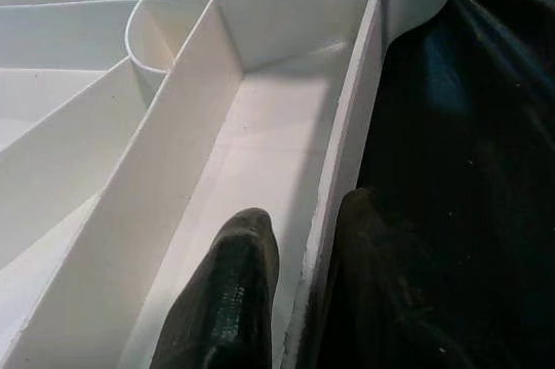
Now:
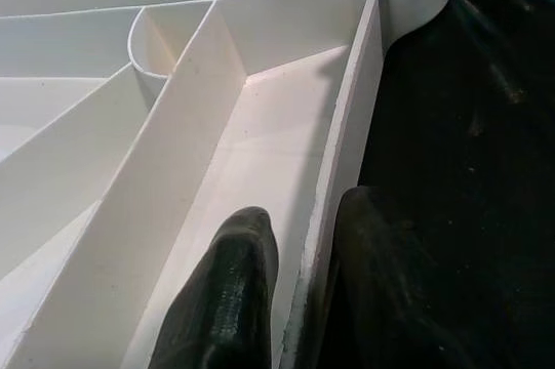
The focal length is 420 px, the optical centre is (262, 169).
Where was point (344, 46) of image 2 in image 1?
[343, 43]
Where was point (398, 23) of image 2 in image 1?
[399, 20]
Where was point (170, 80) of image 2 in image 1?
[169, 75]
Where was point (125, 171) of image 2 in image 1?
[123, 167]
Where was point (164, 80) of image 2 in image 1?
[163, 75]
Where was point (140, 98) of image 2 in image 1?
[137, 93]
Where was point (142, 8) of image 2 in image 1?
[139, 0]
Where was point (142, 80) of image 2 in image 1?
[140, 74]
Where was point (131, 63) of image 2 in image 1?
[129, 56]
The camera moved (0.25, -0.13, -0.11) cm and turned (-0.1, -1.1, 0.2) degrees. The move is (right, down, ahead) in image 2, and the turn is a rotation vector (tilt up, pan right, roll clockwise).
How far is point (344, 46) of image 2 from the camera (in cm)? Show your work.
In image 1: (343, 43)
Lens distortion: small
Without the rotation = (343, 43) rotated by (0.1, 1.1, -0.2) degrees = (351, 41)
Shift in x = 351 - 344 = 7 px, too small to triangulate
Depth by eye ≈ 18.0 cm
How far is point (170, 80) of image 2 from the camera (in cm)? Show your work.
In image 1: (169, 75)
Lens distortion: small
Without the rotation = (169, 75) rotated by (0.1, 1.1, -0.2) degrees = (177, 75)
Shift in x = 177 - 170 = 7 px, too small to triangulate
Depth by eye ≈ 14.9 cm
